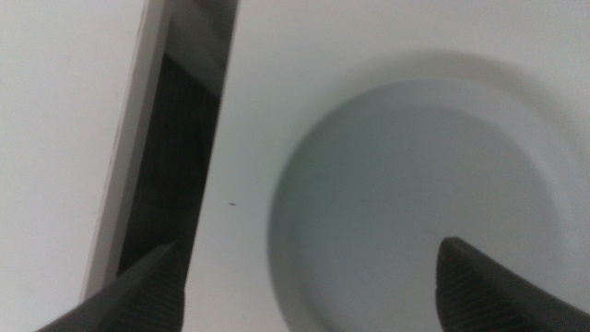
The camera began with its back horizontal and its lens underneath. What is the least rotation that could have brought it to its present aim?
4°
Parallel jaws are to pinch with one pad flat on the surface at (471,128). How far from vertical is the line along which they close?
3°
